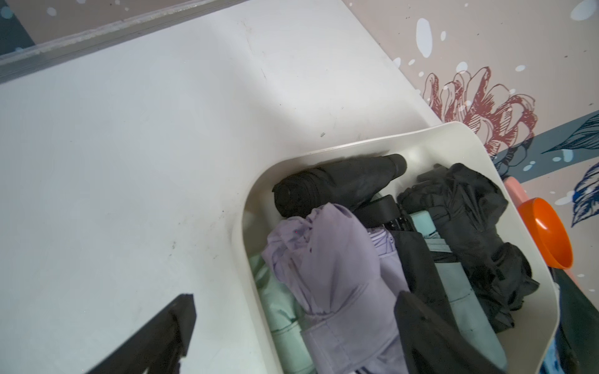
At what distance from the camera does the storage box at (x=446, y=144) appear? I need it in inches.
=> It's 12.8 in away.
The storage box - right of the hand or not? Answer yes or no.
=> yes
